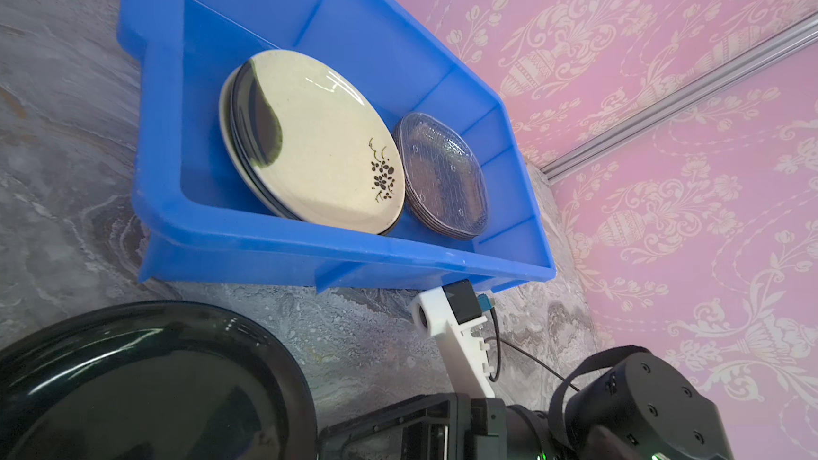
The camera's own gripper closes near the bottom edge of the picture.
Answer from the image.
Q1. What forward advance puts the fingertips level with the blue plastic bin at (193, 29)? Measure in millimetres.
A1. About 233 millimetres.

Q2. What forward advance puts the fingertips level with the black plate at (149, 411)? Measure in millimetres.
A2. About 45 millimetres.

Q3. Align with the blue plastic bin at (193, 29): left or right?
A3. Left.

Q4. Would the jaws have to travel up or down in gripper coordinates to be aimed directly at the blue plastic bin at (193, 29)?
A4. Up.

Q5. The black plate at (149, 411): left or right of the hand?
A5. Left.

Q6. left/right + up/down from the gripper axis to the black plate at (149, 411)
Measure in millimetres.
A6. Left: 136 millimetres; down: 41 millimetres.

